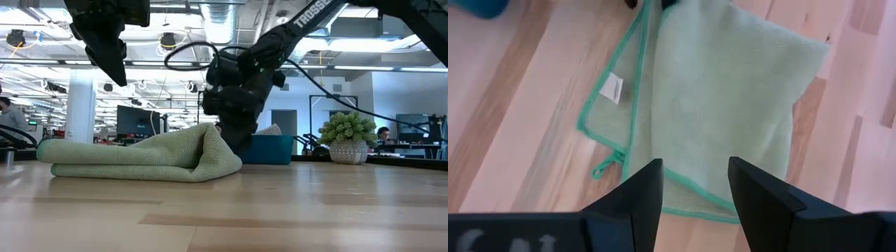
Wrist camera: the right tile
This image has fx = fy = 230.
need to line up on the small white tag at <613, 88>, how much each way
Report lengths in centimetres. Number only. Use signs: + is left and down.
7.4, -1.4
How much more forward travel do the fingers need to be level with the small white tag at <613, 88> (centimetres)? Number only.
14.0
